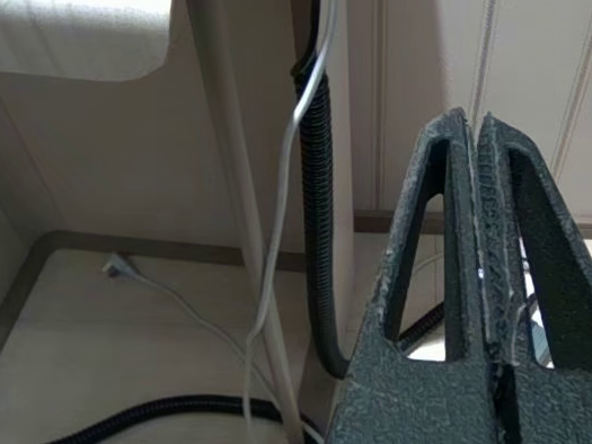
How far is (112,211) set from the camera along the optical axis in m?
1.097

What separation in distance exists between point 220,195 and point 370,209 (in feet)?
0.751

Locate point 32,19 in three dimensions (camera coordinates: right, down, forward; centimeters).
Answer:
(-11.4, -8.9, 33.5)

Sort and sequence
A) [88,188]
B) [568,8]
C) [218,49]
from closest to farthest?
[218,49], [568,8], [88,188]

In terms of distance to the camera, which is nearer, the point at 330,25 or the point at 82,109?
the point at 330,25

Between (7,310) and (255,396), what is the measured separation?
37.5cm

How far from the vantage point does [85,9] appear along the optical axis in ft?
1.061

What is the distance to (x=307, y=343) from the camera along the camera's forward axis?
102.3 cm

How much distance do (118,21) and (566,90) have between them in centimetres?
69.5

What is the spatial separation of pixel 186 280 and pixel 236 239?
0.299 feet

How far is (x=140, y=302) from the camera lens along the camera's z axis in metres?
1.096

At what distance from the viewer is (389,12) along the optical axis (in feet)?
2.672

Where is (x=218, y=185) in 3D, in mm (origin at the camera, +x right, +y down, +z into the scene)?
(-100, -52, 1019)

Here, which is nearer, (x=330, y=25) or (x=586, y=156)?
(x=330, y=25)

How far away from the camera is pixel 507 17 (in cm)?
79.6

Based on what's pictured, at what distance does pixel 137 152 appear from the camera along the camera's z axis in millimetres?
981

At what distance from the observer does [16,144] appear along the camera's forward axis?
3.264 feet

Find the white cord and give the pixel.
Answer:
[301, 96]
